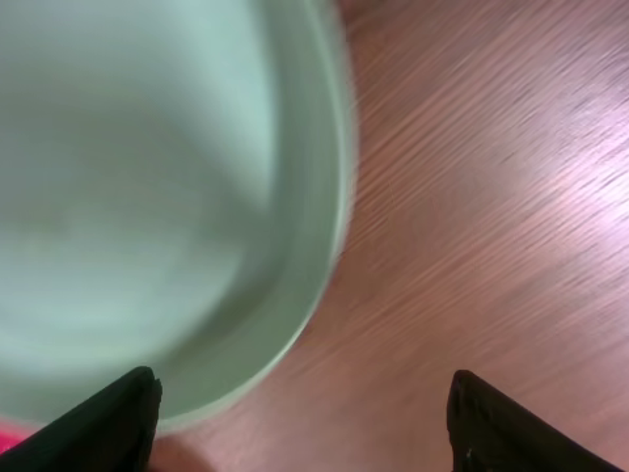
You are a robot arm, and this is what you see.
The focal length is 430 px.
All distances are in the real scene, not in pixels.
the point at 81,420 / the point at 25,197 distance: 9.5 centimeters.
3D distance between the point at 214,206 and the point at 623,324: 14.4 centimeters.
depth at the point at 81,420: 6.7 centimeters.
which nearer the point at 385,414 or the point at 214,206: The point at 214,206.
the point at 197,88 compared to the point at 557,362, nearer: The point at 197,88.
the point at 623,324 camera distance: 14.8 centimeters.
